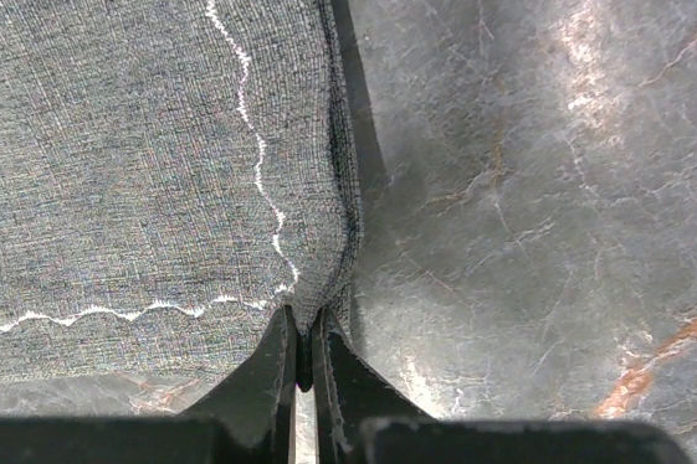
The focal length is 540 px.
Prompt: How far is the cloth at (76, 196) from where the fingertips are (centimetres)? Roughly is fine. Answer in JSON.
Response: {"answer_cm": 8}

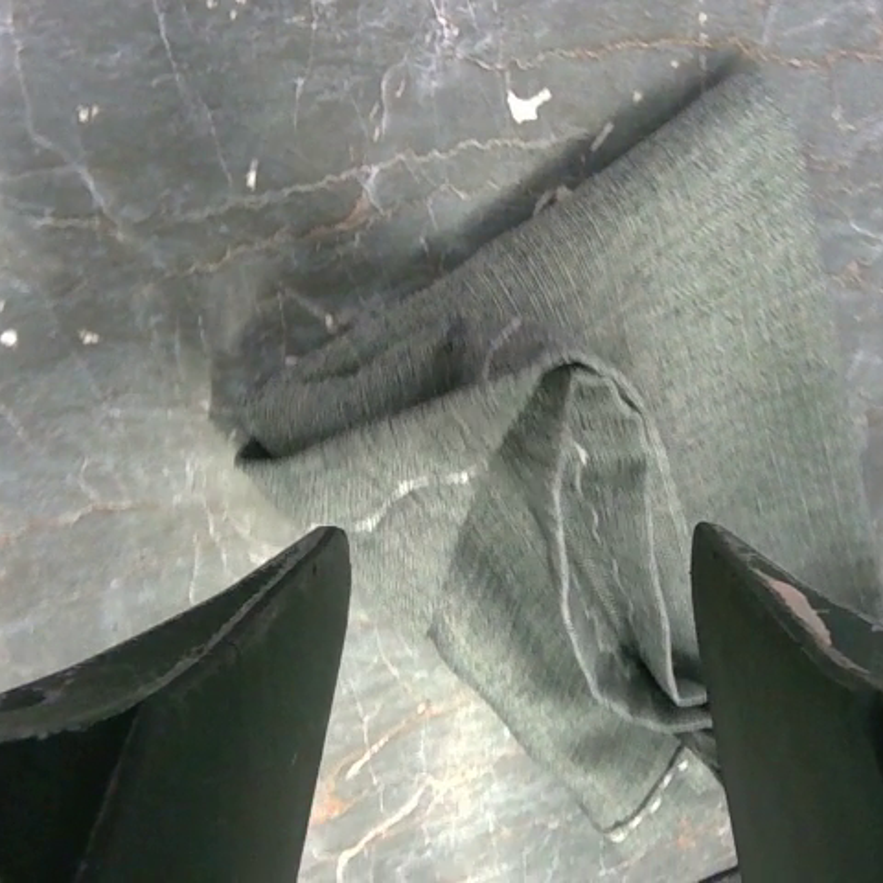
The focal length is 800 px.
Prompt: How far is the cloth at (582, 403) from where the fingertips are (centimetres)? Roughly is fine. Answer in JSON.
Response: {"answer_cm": 6}

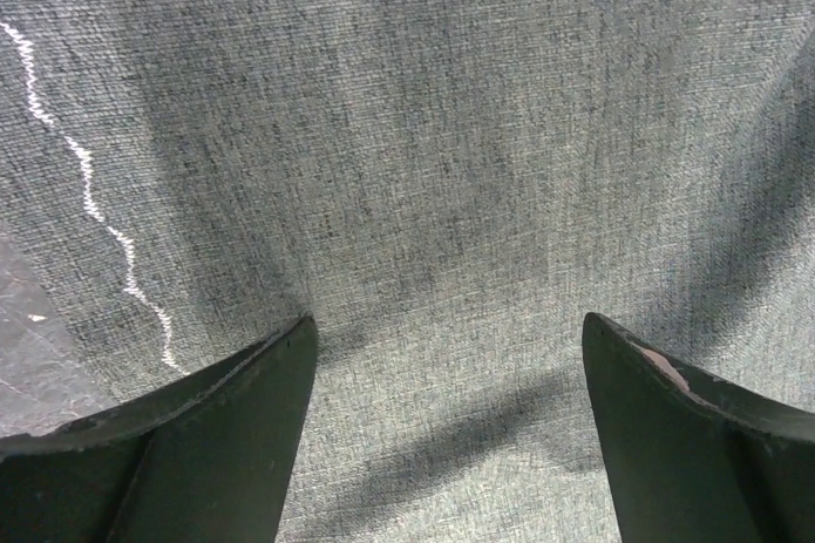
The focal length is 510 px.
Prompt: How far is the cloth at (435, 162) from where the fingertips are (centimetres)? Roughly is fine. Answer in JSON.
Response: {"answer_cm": 5}

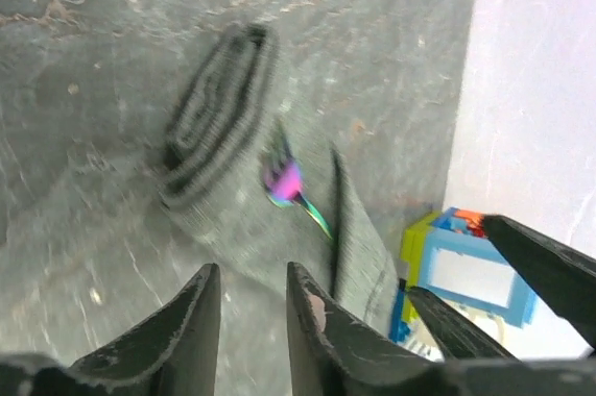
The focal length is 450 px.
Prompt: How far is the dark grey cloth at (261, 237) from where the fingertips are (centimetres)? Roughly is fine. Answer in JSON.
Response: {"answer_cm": 7}

